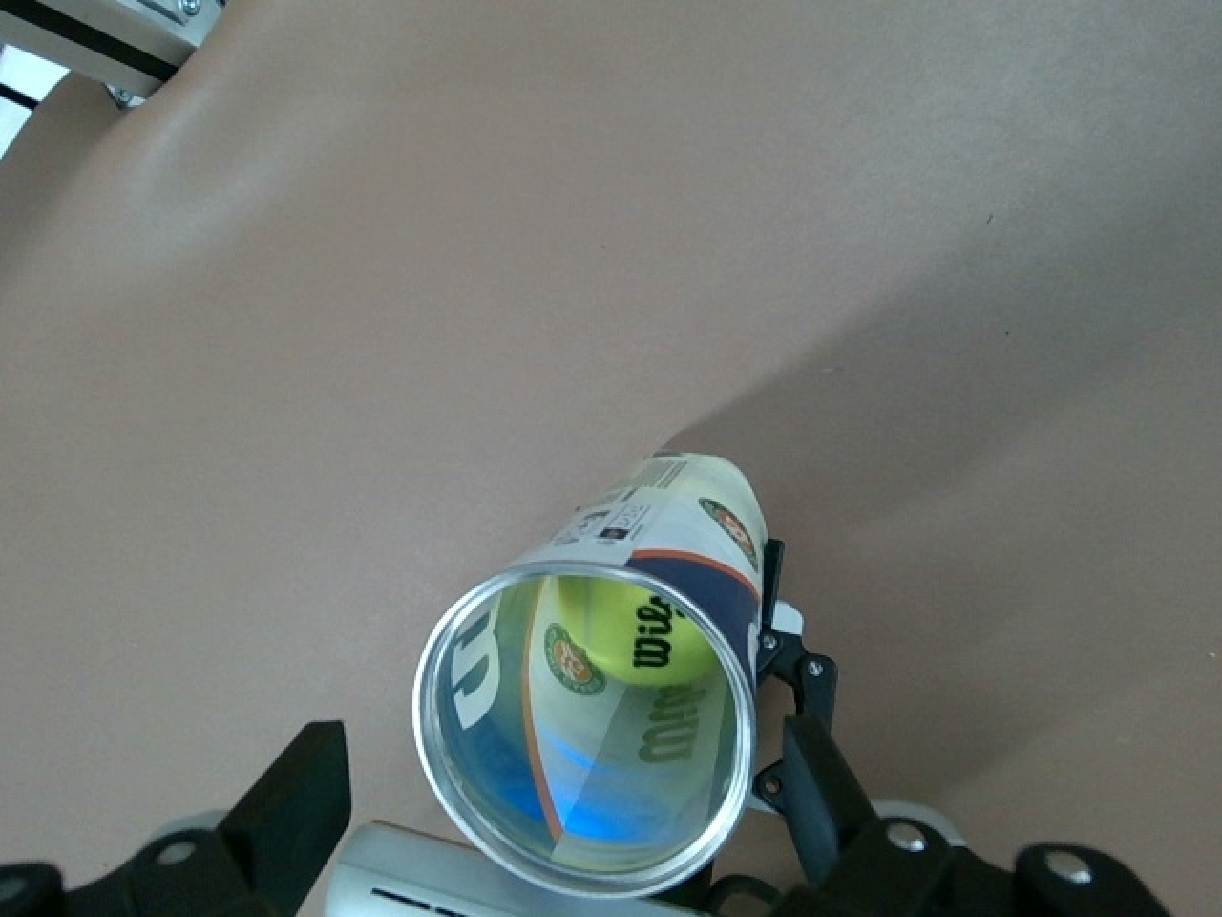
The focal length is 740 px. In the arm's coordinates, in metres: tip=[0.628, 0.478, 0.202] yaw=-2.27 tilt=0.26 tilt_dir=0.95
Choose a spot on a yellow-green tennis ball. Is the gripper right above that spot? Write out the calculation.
Yellow-green tennis ball: pixel (634, 635)
Going straight down, the gripper lands at: (627, 635)
Offset right in the picture: about 0.002 m
Offset up in the picture: about 0.001 m
Picture right, in the arm's axes = (cos(yaw), sin(yaw)) = (cos(-2.27), sin(-2.27)) = (-0.644, -0.765)
Picture up, in the arm's axes = (-sin(yaw), cos(yaw)) = (0.765, -0.644)
Move = offset right * picture right + offset up * picture up = 0.002 * (-0.644, -0.765) + 0.001 * (0.765, -0.644) = (-0.001, -0.002) m
Goal = tip + move = (0.628, 0.478) + (-0.001, -0.002) = (0.627, 0.476) m
Distance to move = sqrt((-0.001)^2 + (-0.002)^2) = 0.002 m
Lined up (within 0.02 m)? 0.002 < 0.02, so yes
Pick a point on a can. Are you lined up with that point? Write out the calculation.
Can: pixel (583, 698)
Going straight down, the gripper lands at: (627, 635)
Offset right in the picture: about -0.010 m
Offset up in the picture: about -0.013 m
Picture right, in the arm's axes = (cos(yaw), sin(yaw)) = (cos(-2.27), sin(-2.27)) = (-0.644, -0.765)
Picture up, in the arm's axes = (-sin(yaw), cos(yaw)) = (0.765, -0.644)
Move = offset right * picture right + offset up * picture up = -0.010 * (-0.644, -0.765) + (-0.013) * (0.765, -0.644) = (-0.004, 0.016) m
Goal = tip + move = (0.628, 0.478) + (-0.004, 0.016) = (0.624, 0.494) m
Distance to move = sqrt((-0.004)^2 + 0.016^2) = 0.016 m
Lined up (within 0.02 m)? 0.016 < 0.02, so yes
